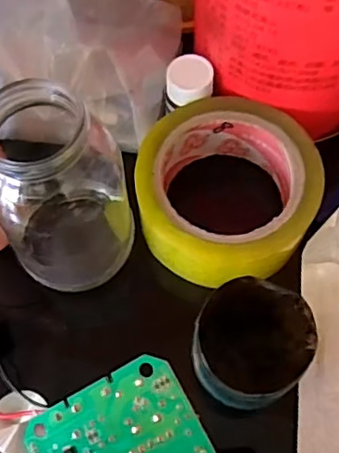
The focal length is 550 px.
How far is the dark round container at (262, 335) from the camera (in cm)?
28.3
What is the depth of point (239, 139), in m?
0.30
